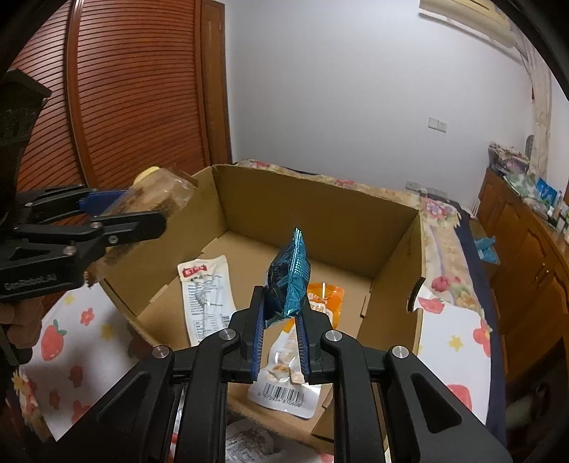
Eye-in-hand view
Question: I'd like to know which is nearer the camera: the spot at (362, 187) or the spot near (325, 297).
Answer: the spot near (325, 297)

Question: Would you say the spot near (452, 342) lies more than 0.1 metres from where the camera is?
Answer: yes

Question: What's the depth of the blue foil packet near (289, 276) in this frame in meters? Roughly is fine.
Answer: ~0.09 metres

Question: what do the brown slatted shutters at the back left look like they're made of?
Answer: Wood, by the look of it

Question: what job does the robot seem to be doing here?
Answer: It seems to be moving packets into or out of a cardboard box.

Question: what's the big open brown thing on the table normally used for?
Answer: It's normally used for storing or shipping things.

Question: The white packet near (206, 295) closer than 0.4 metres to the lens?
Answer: yes

